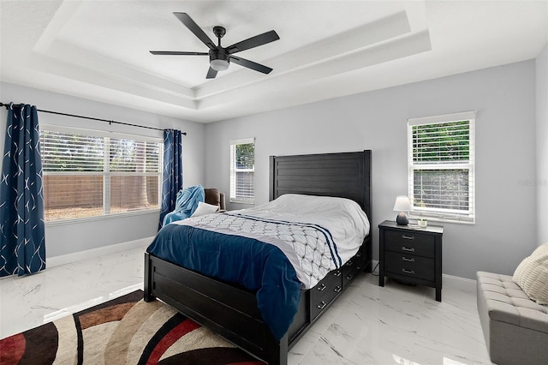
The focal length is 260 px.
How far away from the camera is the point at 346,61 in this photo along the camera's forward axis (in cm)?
292

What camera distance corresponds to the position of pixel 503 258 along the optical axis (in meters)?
2.76

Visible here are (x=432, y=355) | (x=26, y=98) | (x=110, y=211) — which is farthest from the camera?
(x=110, y=211)

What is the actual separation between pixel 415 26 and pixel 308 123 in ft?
6.74

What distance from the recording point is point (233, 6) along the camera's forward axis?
226 cm

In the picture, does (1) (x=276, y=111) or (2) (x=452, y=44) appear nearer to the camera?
(2) (x=452, y=44)

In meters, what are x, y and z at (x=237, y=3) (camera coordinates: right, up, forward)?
(-0.31, 1.55, 2.22)

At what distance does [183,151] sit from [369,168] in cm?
374

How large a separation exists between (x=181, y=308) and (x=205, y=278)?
50 cm

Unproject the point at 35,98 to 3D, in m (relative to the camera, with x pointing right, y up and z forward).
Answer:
(-3.24, 1.15, 3.49)

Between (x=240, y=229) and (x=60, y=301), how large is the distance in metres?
2.14

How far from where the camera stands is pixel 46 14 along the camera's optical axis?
6.66 ft

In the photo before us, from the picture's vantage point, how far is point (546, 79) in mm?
2311

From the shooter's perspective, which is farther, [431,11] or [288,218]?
[288,218]

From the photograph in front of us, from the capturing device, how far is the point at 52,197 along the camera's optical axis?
3723 millimetres

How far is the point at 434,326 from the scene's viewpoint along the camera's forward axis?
2.24m

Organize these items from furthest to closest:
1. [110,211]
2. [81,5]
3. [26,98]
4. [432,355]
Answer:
[110,211] → [26,98] → [81,5] → [432,355]

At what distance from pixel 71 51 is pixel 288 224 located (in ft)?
10.4

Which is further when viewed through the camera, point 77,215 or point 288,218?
point 77,215

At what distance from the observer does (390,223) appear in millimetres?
3174

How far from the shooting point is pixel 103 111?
163 inches

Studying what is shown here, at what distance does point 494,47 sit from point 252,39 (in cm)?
227

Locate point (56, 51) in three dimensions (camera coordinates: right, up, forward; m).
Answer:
(-2.42, 1.46, 2.87)
